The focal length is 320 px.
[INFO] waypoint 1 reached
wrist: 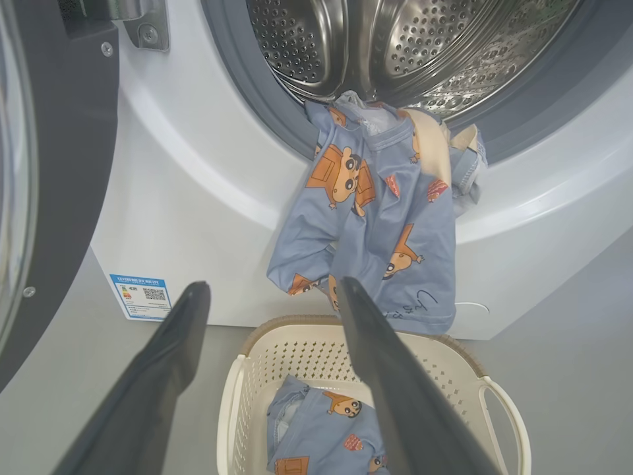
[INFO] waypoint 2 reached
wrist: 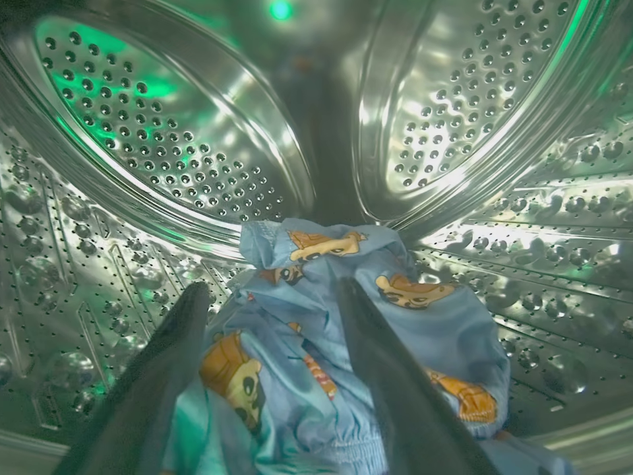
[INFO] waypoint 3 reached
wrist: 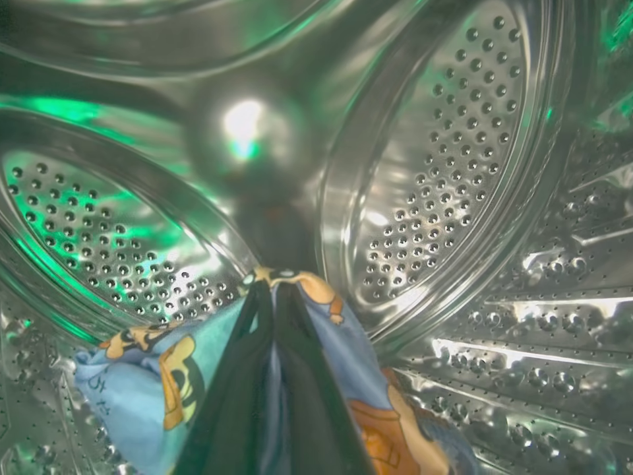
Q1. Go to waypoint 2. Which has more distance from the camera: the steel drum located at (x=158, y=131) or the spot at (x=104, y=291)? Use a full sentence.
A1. Given the spot at (x=104, y=291) and the steel drum located at (x=158, y=131), the farther one from the lens is the steel drum located at (x=158, y=131).

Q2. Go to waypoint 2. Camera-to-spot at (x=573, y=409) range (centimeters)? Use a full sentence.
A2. The spot at (x=573, y=409) lies at roughly 21.5 centimeters from the camera.

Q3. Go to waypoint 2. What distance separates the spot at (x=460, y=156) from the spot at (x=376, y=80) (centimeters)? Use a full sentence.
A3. distance from the spot at (x=460, y=156) to the spot at (x=376, y=80) is roughly 12.6 centimeters

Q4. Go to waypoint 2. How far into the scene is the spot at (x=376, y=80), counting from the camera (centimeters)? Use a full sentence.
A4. The camera sees the spot at (x=376, y=80) at a depth of 28.9 centimeters.

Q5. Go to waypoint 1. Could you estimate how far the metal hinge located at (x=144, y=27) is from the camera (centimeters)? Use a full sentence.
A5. From the lens, the metal hinge located at (x=144, y=27) is about 21.1 centimeters away.

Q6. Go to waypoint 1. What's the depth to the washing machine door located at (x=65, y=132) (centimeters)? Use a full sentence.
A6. The depth of the washing machine door located at (x=65, y=132) is 15.2 centimeters.

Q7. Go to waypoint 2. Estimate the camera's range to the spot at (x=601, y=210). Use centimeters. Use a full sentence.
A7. Along the camera's viewing axis, the spot at (x=601, y=210) is 26.0 centimeters out.

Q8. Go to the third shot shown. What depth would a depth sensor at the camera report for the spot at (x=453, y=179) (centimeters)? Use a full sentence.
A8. From the lens, the spot at (x=453, y=179) is about 29.6 centimeters away.

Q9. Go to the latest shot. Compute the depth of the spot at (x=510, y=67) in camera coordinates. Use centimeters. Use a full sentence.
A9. The spot at (x=510, y=67) has a depth from the camera of 26.1 centimeters.

